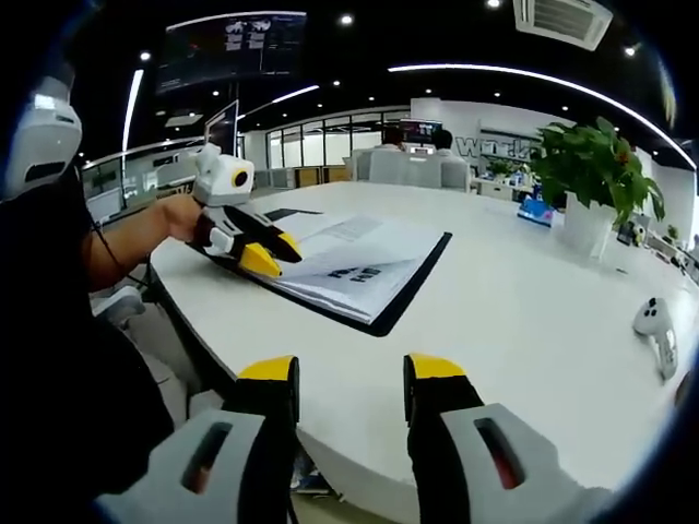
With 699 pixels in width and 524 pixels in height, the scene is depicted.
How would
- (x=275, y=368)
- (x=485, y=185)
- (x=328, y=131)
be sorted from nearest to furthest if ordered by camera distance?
(x=275, y=368), (x=485, y=185), (x=328, y=131)

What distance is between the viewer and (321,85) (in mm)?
3704

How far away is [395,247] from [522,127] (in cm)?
534.1

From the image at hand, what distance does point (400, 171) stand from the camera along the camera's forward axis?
4.477ft

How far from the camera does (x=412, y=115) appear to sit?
441.4cm

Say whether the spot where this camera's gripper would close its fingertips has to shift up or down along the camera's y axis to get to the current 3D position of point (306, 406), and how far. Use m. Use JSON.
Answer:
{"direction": "down", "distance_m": 0.038}

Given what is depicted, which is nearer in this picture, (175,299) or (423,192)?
(175,299)

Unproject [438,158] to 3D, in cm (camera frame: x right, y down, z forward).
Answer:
(53.9, -61.1, 124.4)

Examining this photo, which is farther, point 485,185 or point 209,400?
point 485,185

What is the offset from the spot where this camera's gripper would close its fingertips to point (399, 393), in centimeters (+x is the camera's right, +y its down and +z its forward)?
(2.0, 3.3, 0.1)

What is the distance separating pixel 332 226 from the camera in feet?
1.427

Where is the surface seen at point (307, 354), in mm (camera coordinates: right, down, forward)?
(-33, 74, 164)

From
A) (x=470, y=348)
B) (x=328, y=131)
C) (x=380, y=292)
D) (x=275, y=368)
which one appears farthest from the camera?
(x=328, y=131)

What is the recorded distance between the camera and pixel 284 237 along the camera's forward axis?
0.958 feet

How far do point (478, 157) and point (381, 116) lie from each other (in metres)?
2.593

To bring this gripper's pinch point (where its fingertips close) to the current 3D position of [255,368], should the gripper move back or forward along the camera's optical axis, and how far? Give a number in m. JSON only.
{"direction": "back", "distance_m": 0.043}

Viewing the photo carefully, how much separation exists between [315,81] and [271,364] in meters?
5.102

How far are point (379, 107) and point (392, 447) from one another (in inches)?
244.30

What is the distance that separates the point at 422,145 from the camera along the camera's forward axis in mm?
2945

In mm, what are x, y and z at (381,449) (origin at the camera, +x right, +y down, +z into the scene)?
(17, 105, 92)

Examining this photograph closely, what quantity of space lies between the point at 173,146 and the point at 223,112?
6.059 meters

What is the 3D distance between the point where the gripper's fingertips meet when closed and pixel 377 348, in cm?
4.5

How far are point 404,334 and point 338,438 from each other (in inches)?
4.09

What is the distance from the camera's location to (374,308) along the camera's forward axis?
202mm

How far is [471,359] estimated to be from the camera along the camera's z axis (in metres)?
0.147

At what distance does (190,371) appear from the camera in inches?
11.90

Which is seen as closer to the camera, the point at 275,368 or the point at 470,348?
the point at 275,368
